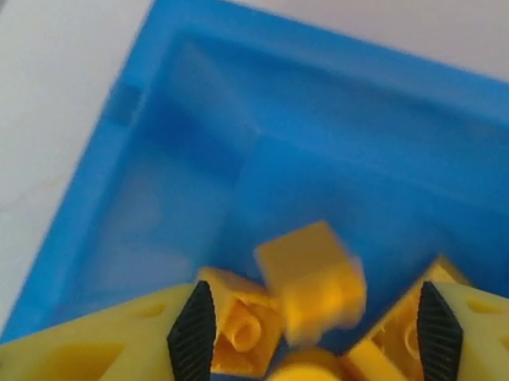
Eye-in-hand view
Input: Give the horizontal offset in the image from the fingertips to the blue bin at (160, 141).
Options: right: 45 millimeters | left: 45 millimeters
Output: left: 45 millimeters
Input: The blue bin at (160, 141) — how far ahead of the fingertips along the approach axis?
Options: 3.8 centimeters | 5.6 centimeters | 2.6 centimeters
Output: 5.6 centimeters
